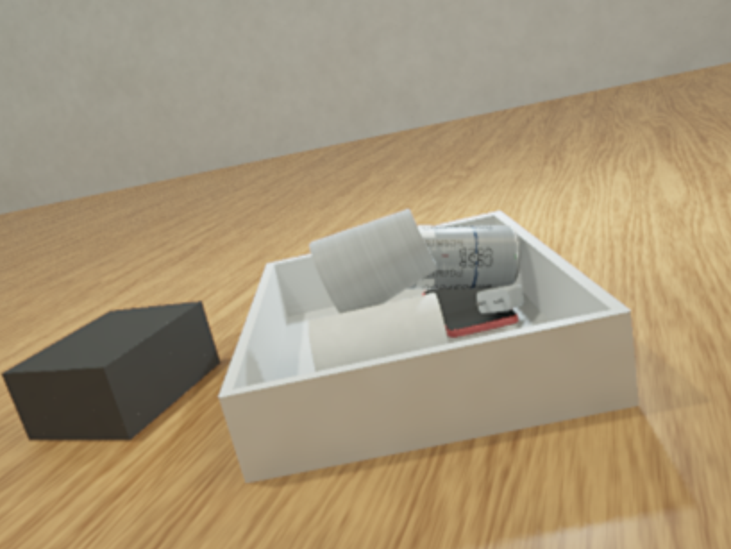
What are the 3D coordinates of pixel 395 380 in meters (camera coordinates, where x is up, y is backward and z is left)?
(-0.078, -0.501, -0.022)

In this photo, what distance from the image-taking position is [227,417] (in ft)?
1.650

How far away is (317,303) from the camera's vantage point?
2.924ft

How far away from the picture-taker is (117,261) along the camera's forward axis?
5.233ft

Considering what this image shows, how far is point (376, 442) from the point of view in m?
0.514

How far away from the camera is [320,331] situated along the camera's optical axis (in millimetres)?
589

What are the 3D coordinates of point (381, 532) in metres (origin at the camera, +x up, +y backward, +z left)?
(-0.164, -0.428, -0.010)

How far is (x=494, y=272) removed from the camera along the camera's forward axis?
715 mm

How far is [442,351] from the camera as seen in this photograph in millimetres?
497

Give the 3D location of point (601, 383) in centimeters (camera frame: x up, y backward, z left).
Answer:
(-8.0, -50.9, -17.0)

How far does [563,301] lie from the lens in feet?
2.064

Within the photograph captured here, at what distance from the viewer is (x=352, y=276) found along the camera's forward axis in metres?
0.621
